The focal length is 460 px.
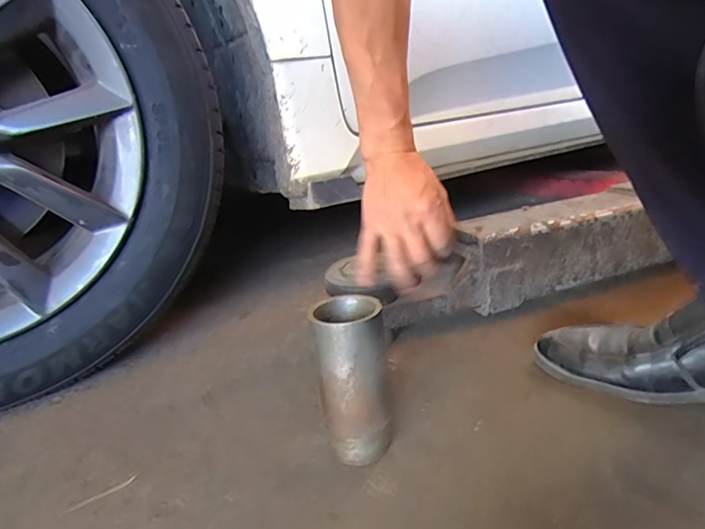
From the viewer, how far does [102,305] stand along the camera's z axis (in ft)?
1.717

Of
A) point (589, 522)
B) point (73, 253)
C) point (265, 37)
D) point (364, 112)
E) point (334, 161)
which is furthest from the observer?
point (334, 161)

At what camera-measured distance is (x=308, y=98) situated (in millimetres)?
648

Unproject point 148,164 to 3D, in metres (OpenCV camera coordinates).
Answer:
(-0.236, -0.115, 0.534)

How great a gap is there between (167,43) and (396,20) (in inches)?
10.78

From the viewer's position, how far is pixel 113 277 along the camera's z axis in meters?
0.533

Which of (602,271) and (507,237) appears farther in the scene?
(602,271)

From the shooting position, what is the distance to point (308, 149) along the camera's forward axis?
66.1 centimetres

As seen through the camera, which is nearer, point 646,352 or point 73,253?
point 646,352

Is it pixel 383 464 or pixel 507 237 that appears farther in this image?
pixel 507 237

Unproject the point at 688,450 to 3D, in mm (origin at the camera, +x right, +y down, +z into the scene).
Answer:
(259, 143, 355)

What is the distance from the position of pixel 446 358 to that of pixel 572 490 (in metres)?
0.209

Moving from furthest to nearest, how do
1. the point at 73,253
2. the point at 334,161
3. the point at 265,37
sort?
the point at 334,161 → the point at 265,37 → the point at 73,253

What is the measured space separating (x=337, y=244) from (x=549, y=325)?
51.3cm

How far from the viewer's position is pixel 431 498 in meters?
0.335

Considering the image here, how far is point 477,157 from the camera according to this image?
924 millimetres

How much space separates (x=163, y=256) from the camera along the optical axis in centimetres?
54.9

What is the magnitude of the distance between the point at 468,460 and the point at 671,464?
0.479 feet

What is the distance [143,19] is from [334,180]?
0.310 meters

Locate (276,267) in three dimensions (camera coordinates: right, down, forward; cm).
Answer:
(-15.0, 0.5, 91.3)

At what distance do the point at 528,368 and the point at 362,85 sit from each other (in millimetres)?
345

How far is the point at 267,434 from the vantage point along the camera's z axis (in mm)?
428

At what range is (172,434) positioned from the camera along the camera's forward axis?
1.439 ft
